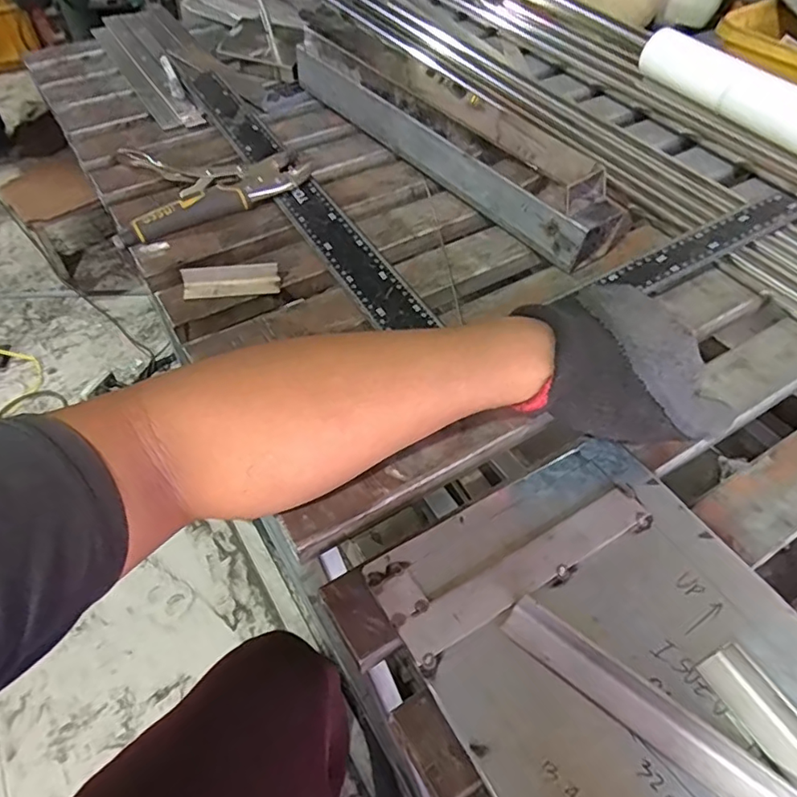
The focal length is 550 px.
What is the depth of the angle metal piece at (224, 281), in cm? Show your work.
Opposite edges: (183, 285), (281, 278)
Actual size across the line of sight ≈ 8.6 cm
Apparent size = √((281 − 183)² + (285 − 278)²) = 98 px
Depth = focal length × actual size / apparent size = 550 × 8.6 / 98 = 48.3 cm
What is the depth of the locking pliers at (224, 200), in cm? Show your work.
Opposite edges: (119, 162), (309, 164)
Actual size across the line of sight ≈ 20.0 cm
Apparent size = √((309 − 119)² + (164 − 162)²) = 190 px
Depth = focal length × actual size / apparent size = 550 × 20.0 / 190 = 57.9 cm
